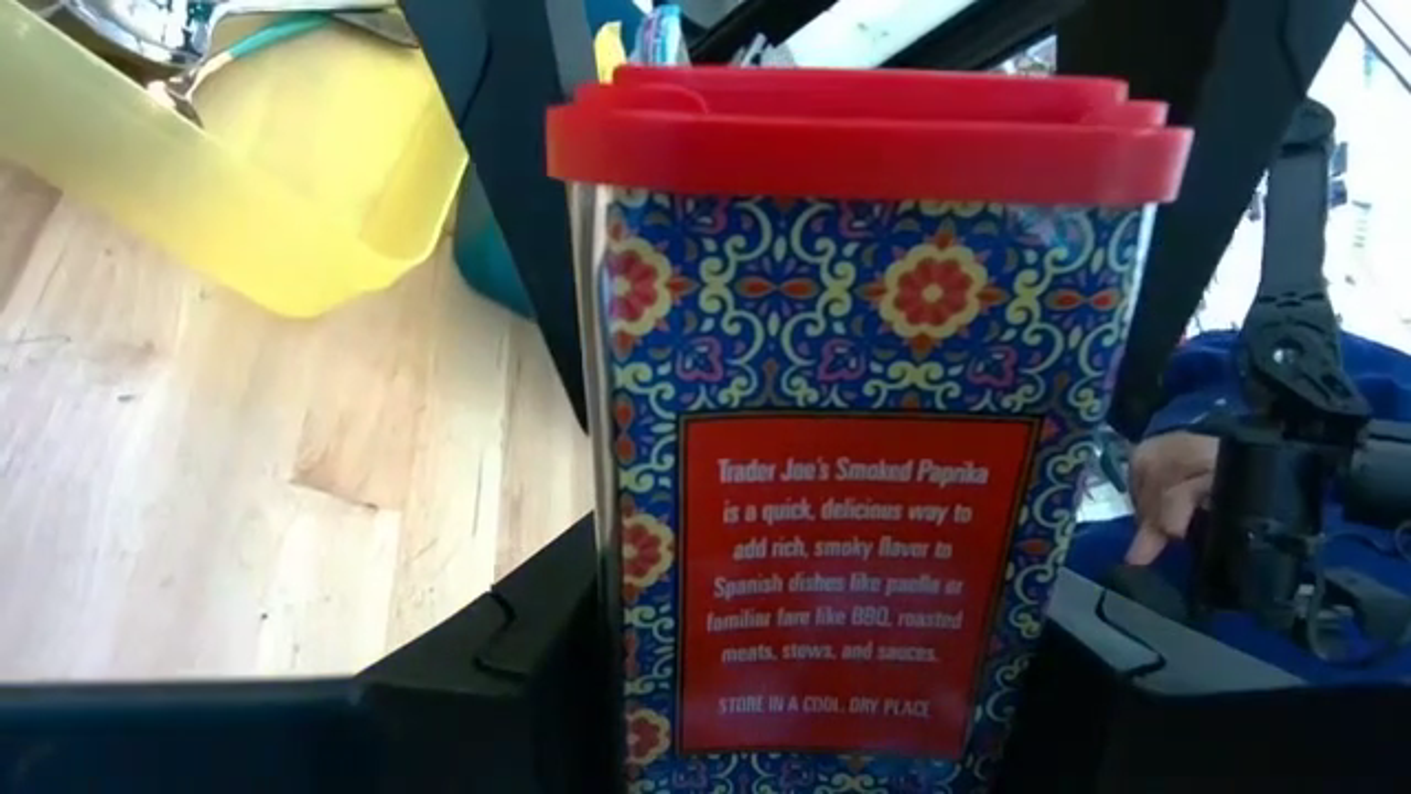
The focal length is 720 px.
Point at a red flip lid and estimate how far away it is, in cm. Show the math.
Pixel: (889, 133)
Endpoints: (549, 125), (1189, 143)
Apparent size = √((1189 - 549)² + (143 - 125)²) = 640 px
Actual size ≈ 4.5 cm
Depth = focal length · actual size / apparent size = 720 · 4.5 / 640 = 5.1 cm
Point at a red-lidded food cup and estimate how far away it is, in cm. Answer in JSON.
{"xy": [860, 232], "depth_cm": 5.2}
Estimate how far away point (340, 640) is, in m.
0.249
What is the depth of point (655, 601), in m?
0.065
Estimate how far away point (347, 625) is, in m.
0.252
